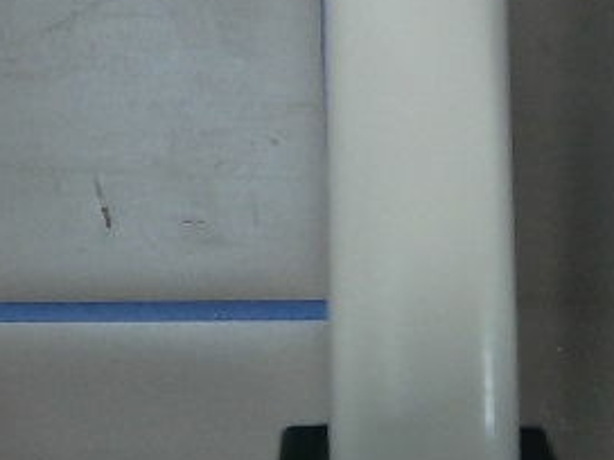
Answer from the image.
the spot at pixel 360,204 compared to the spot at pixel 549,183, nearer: the spot at pixel 360,204
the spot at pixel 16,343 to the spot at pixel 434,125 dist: 40 centimetres
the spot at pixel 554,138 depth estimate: 43 centimetres
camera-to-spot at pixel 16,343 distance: 49 centimetres
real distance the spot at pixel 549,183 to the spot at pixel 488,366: 33 centimetres
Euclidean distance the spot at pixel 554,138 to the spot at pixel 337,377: 33 centimetres
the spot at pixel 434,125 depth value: 12 centimetres
